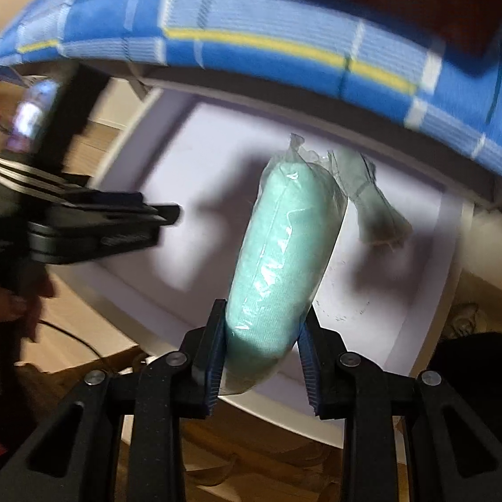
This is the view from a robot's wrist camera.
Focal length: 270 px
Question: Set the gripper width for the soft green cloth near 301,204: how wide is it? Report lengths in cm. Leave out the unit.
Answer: 3.0

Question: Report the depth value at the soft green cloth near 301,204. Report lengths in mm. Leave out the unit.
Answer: 85

